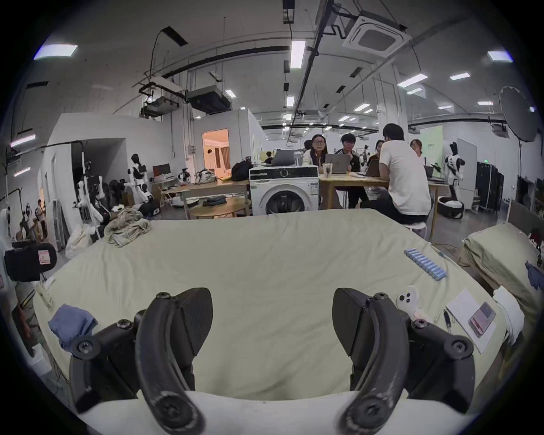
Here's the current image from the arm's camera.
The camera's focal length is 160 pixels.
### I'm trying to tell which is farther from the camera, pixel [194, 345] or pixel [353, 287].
Pixel [353, 287]

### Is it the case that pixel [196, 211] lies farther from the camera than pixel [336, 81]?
No

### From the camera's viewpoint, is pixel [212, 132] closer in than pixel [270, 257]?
No

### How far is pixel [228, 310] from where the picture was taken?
About 0.343 m

